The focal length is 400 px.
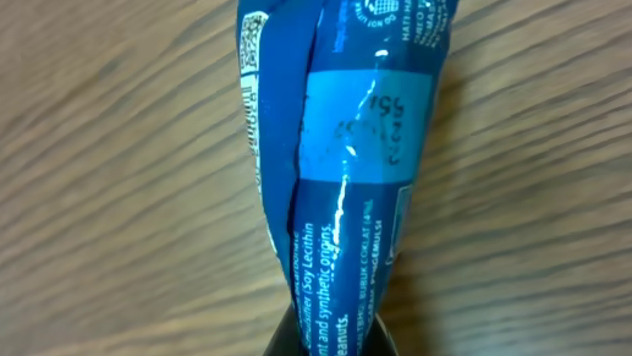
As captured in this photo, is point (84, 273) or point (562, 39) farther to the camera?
point (84, 273)

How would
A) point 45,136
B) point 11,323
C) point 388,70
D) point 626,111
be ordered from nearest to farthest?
point 388,70 < point 626,111 < point 45,136 < point 11,323

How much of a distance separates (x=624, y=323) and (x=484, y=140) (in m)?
0.086

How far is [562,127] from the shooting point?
0.465 feet

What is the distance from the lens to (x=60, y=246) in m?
0.210

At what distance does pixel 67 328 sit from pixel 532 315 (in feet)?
0.748

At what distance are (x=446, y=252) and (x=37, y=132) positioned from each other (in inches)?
8.18

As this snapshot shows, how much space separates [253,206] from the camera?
0.585 feet

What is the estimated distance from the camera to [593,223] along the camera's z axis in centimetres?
14.2

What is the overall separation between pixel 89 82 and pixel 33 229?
86 millimetres

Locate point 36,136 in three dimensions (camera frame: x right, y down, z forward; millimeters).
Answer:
(-143, -21, 207)

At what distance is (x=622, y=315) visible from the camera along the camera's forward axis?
0.469 ft

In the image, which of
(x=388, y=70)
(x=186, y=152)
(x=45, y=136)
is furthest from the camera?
(x=45, y=136)

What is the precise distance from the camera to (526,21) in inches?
5.57

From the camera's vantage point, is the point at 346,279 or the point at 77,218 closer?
the point at 346,279

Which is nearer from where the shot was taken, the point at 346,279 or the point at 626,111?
the point at 346,279

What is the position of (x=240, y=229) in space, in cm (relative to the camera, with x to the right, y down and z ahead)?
(-3.4, 2.3, 18.2)

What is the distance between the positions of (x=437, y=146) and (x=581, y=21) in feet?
0.217

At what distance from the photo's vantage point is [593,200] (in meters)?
0.142

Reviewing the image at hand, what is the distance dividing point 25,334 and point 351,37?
0.259 m

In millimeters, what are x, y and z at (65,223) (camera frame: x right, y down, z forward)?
(-129, 23, 208)

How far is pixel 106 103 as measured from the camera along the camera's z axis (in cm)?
19.3

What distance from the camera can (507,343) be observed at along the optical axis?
0.155 m
